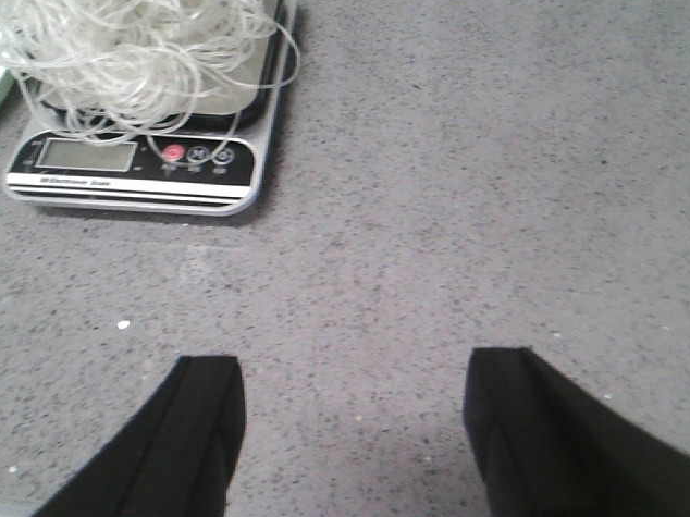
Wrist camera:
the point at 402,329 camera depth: 276 mm
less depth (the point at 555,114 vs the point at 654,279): the point at 654,279
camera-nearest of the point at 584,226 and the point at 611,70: the point at 584,226
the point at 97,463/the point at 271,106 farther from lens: the point at 271,106
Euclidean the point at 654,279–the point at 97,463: 290 mm
